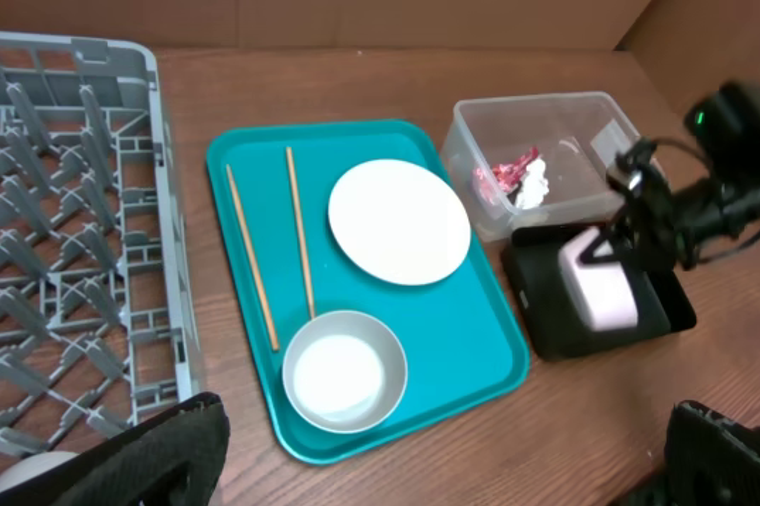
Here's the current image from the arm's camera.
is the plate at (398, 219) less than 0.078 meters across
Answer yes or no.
No.
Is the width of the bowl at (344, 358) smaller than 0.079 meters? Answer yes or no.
No.
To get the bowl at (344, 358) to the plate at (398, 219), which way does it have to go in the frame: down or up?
Up.
